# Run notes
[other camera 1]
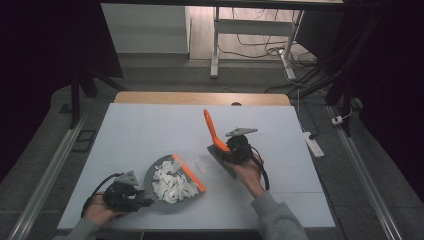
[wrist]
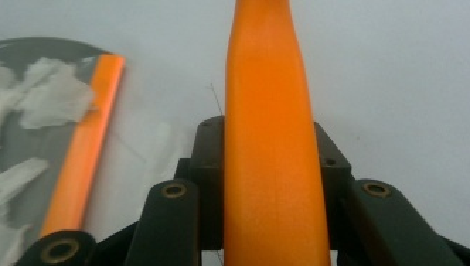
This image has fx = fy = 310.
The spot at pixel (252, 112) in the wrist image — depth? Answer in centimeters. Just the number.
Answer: 8.2
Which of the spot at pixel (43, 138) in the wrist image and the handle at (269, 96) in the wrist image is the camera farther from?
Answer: spot at pixel (43, 138) in the wrist image
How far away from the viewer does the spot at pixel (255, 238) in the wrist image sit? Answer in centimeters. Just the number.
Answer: 6.8
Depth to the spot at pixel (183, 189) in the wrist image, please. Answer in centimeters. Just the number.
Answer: 7.3
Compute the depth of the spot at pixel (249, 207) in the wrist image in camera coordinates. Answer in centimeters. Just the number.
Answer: 7.1
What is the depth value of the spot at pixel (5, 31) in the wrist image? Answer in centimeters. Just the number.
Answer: 27.3
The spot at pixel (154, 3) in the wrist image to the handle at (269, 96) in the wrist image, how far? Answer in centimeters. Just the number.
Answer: 21.9
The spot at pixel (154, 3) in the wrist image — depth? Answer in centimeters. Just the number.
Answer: 26.1
